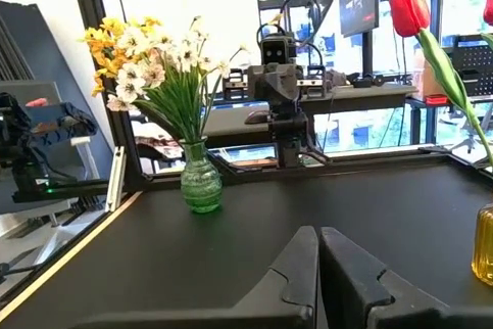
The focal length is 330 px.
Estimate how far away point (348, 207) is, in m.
0.576
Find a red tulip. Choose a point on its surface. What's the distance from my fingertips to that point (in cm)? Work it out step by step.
Where the fingertips would meet: at (325, 240), depth ≈ 10.9 cm
Red tulip: at (412, 16), depth ≈ 28.9 cm
Ahead = object depth - fingertip depth = 28.9 - 10.9 = 18.0 cm
Right of the fingertips ≈ 9.4 cm
Down from the fingertips ≈ -16.4 cm
Straight-line distance = √(ahead² + right² + down²) = √(18.0² + 9.4² + (-16.4)²) = 26.1 cm
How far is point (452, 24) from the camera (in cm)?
343.4
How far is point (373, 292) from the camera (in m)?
0.065
